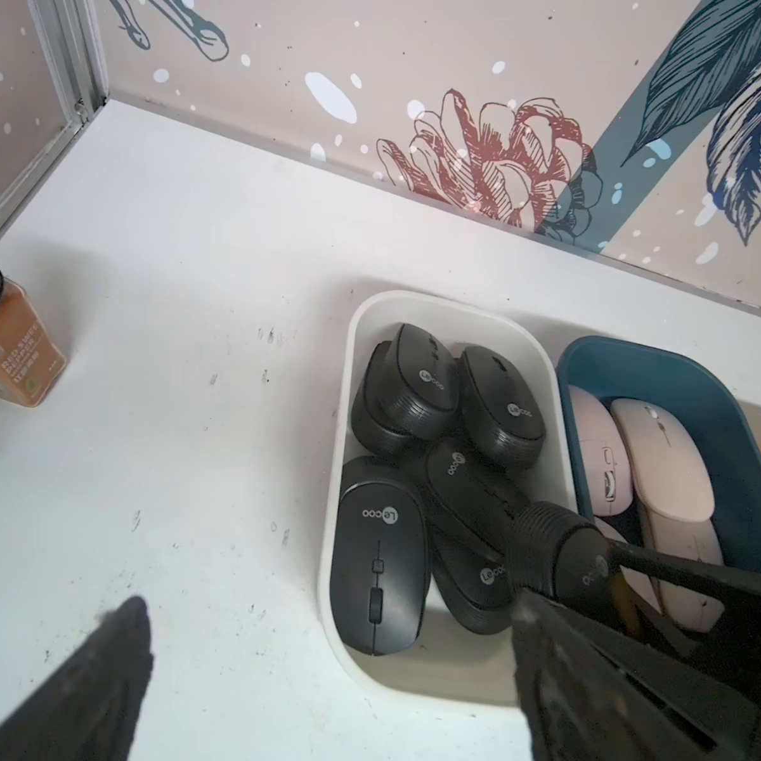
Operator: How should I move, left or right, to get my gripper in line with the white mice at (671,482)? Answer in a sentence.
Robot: Relative to my fingers, the white mice at (671,482) is on my right.
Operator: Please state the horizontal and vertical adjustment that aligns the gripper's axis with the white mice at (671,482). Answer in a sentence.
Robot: In the end effector's frame, pointing the fingers straight at the white mice at (671,482) calls for a shift of 266 mm to the right and 132 mm down.
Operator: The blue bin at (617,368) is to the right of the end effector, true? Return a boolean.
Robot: True
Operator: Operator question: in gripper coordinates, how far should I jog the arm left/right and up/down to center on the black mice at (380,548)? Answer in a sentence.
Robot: To line the gripper up with the black mice at (380,548) in its own frame, it should move 30 mm to the right and 106 mm down.
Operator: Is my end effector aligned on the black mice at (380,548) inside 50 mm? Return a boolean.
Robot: False
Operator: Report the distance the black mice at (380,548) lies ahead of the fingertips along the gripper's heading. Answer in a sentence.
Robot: The approach depth from the fingertips to the black mice at (380,548) is about 113 mm.
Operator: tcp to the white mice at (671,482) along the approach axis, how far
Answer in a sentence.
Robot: The fingertips would come level with the white mice at (671,482) after a forward move of 196 mm.
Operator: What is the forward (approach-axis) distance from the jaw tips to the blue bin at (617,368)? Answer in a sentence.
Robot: Along the tool axis, the blue bin at (617,368) sits beyond the tool tip by 273 mm.
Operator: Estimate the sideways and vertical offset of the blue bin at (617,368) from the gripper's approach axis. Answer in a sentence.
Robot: The in-plane displacement from the gripper axis to the blue bin at (617,368) amounts to 254 mm to the right and 79 mm down.
